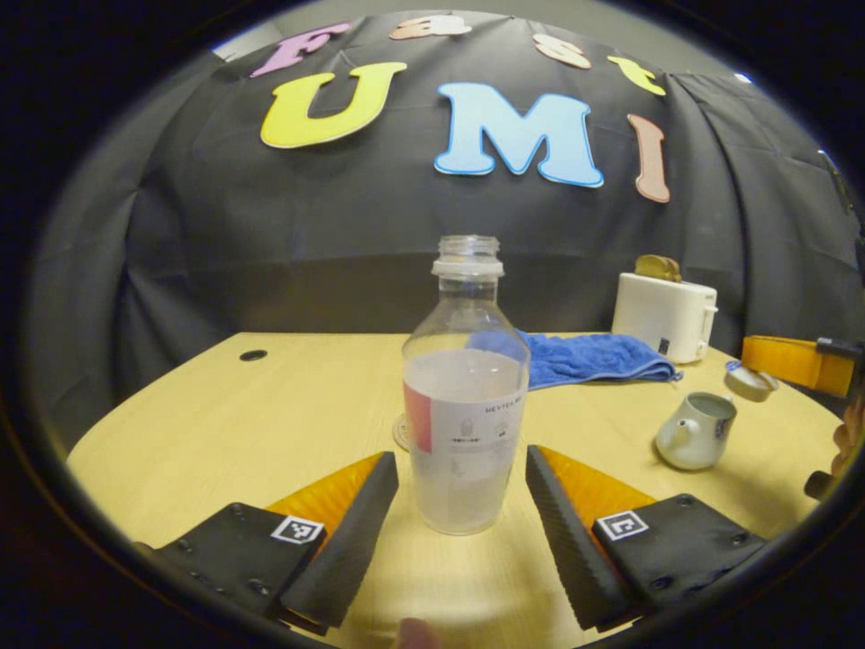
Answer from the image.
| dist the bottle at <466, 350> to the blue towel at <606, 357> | 16.0 inches. |
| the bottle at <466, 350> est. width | 2.1 inches. |
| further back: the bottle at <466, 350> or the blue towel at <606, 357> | The blue towel. |
